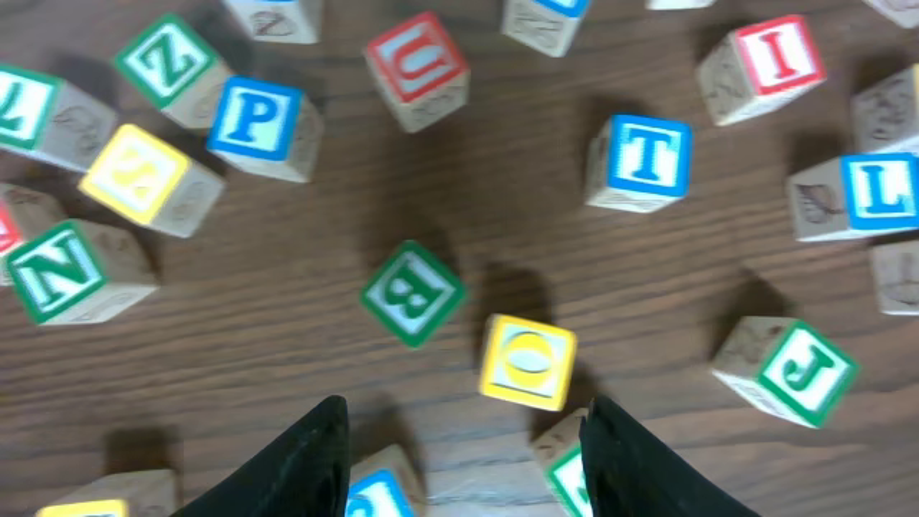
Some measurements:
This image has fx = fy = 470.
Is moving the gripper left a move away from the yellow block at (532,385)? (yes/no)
yes
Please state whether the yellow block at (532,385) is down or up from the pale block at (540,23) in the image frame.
down
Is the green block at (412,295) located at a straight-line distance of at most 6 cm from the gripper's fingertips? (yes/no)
no
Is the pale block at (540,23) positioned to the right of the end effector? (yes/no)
yes
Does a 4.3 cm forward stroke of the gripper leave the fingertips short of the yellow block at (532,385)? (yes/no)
yes
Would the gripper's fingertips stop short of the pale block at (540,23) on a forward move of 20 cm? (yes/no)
no
